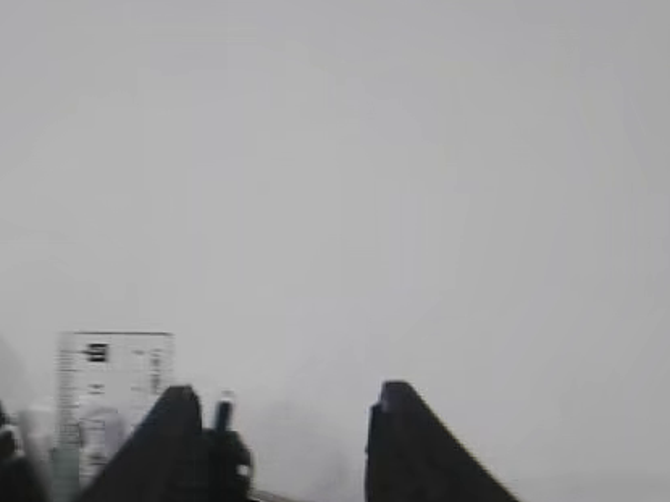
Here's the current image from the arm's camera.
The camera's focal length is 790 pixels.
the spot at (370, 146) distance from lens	51.5 centimetres
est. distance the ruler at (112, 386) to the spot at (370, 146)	33.5 centimetres
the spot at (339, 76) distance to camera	58.4 centimetres
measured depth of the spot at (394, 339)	38.9 centimetres
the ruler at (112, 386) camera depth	20.7 centimetres
